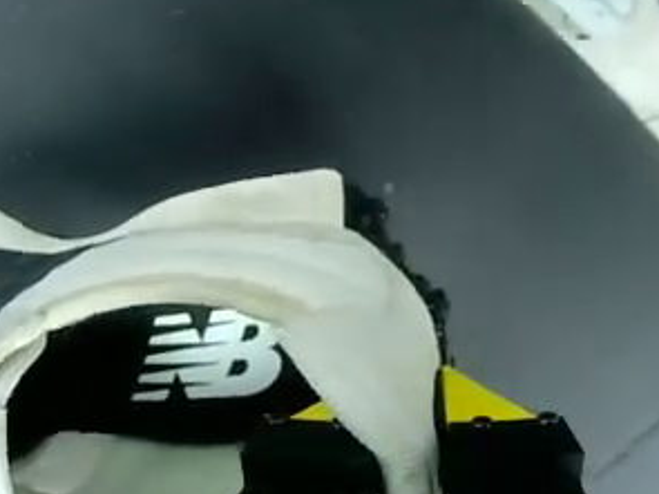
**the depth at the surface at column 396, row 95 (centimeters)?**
About 20.9 centimeters.

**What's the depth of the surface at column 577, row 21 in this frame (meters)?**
About 0.755 meters.

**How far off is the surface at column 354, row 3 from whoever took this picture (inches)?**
About 7.5 inches.

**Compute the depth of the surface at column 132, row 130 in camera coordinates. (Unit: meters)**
About 0.225 meters.

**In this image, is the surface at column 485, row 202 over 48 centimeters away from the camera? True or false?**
False.

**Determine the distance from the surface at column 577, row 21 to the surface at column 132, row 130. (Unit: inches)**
About 34.5 inches.

